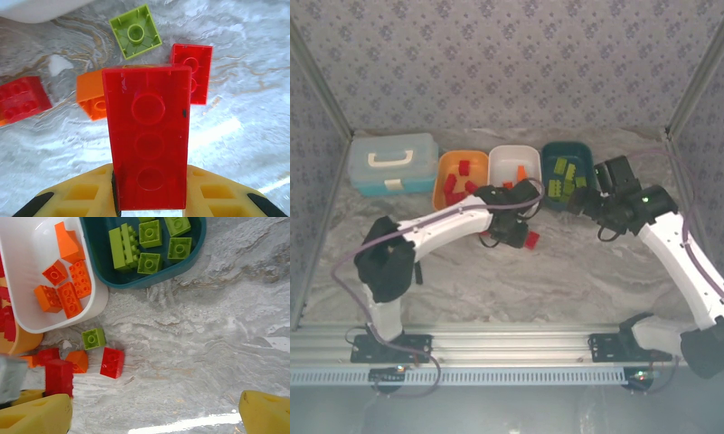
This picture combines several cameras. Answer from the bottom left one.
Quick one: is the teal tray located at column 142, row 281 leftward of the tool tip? yes
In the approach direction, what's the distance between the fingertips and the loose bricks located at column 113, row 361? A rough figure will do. around 19cm
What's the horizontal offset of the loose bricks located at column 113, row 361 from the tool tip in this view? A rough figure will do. left 7cm
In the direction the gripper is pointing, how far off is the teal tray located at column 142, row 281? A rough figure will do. around 18cm
